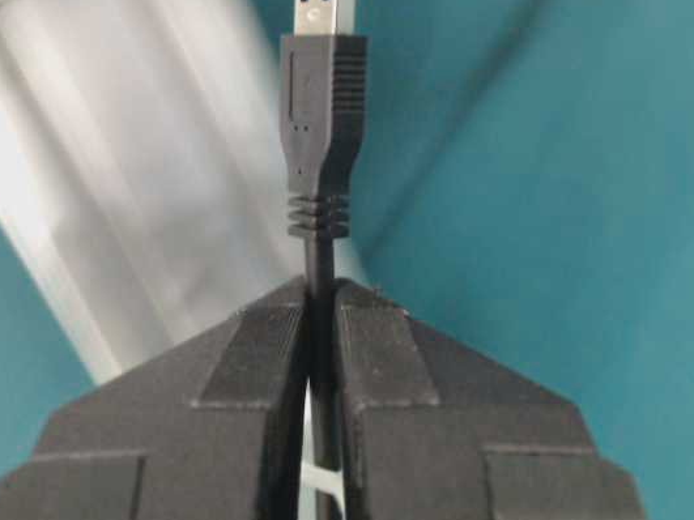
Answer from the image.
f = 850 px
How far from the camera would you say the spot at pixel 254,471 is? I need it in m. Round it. Approx. 0.08 meters
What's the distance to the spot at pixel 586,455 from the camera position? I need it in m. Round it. Approx. 0.08 meters
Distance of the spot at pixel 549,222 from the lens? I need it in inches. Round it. Approx. 10 inches
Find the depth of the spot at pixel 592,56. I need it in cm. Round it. Approx. 24 centimeters
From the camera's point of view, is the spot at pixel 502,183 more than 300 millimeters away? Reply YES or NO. NO
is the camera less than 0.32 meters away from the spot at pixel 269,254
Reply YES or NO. YES
